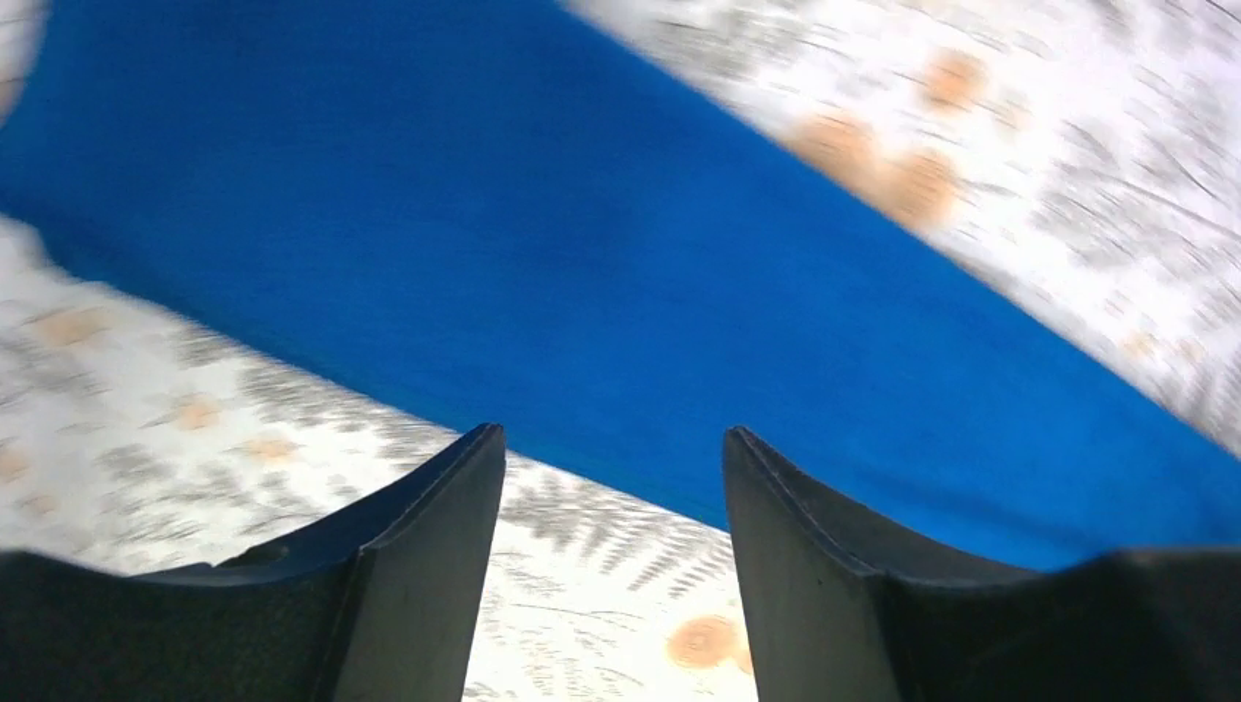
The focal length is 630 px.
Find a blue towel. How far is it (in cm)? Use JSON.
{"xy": [411, 186], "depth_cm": 20.4}
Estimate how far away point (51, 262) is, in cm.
19.8
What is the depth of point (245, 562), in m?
0.073
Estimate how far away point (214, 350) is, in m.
0.219
